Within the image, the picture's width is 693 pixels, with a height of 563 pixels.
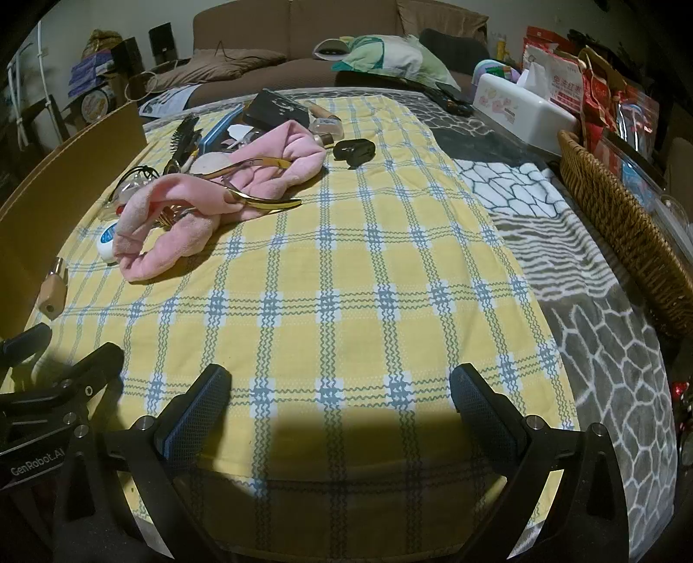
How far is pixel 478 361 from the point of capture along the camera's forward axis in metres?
0.110

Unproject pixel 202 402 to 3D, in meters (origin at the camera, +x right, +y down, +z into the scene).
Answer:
(-0.050, 0.042, 0.080)

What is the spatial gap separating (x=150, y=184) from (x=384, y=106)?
355mm

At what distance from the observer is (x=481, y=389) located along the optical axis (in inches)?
3.20

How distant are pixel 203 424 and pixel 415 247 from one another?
14.1 cm

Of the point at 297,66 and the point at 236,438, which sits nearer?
the point at 236,438

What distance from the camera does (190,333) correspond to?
0.119 meters

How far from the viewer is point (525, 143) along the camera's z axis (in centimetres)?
25.8

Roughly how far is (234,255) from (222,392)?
0.278 ft

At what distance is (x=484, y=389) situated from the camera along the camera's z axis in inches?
3.18

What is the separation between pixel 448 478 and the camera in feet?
0.259

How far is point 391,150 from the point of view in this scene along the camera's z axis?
232mm

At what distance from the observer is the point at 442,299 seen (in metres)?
0.131

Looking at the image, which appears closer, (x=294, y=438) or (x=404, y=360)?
(x=294, y=438)

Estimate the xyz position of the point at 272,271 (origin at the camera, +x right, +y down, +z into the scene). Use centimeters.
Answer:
(-3.7, -0.9, 14.3)

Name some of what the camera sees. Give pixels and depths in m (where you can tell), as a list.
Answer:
- black case (355, 151): 0.205 m
- white tissue box (524, 107): 0.231 m
- pink headband (208, 191): 0.141 m
- grey patterned cover (606, 347)
- wicker basket (627, 233)

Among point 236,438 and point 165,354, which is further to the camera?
point 165,354

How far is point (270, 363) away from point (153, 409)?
0.066 meters
